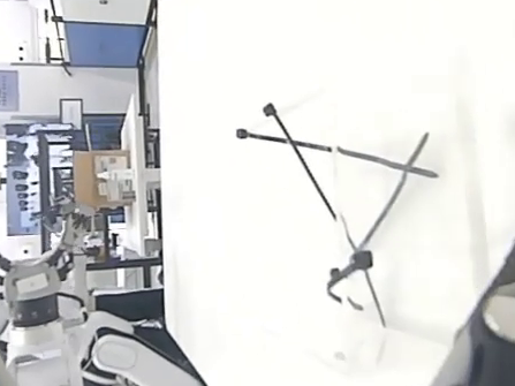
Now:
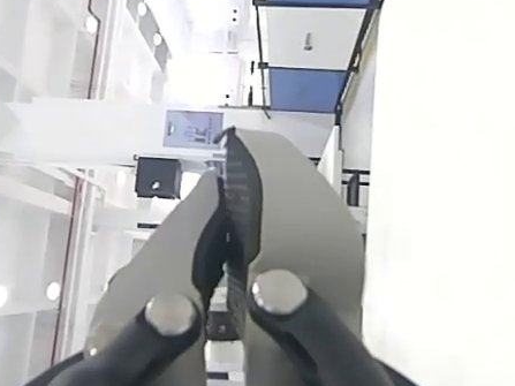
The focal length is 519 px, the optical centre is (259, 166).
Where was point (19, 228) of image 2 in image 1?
out of view
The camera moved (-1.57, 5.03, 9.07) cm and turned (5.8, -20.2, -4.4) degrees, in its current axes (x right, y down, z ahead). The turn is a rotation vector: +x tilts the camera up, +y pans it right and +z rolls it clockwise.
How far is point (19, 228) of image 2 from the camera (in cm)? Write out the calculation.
Same point in image 1: out of view, so can't triangulate
Depth ≈ 454.2 cm
